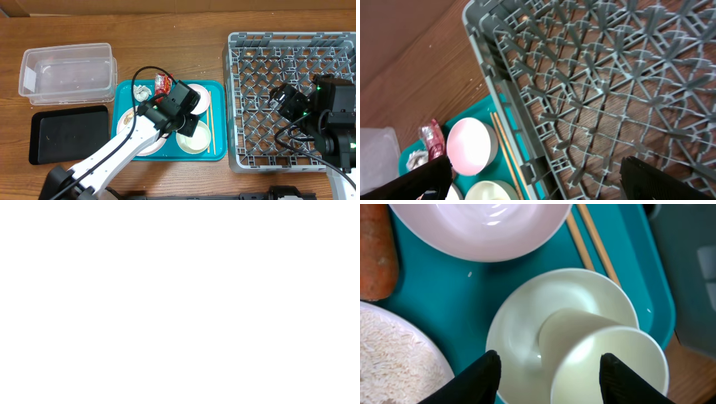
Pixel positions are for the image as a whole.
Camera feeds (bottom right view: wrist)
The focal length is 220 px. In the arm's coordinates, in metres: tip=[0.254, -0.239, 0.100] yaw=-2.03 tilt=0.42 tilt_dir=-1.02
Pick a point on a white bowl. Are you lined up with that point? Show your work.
White bowl: pixel (515, 323)
Spot straight below the gripper: (524, 314)
Offset right in the image: about -0.007 m
Offset up in the image: about -0.008 m
Image right, in the arm's axes = (cos(yaw), sin(yaw)) = (cos(-2.03), sin(-2.03)) = (-0.443, -0.896)
Image up, in the arm's axes = (-sin(yaw), cos(yaw)) = (0.896, -0.443)
Move = offset right * image right + offset up * image up = -0.007 * (-0.443, -0.896) + (-0.008) * (0.896, -0.443) = (-0.004, 0.010) m
New position = tip + move = (0.254, -0.239) + (-0.004, 0.010) = (0.250, -0.229) m
Length of the move = sqrt((-0.004)^2 + 0.010^2) = 0.011 m
Lined up (within 0.02 m)? 0.011 < 0.02, so yes
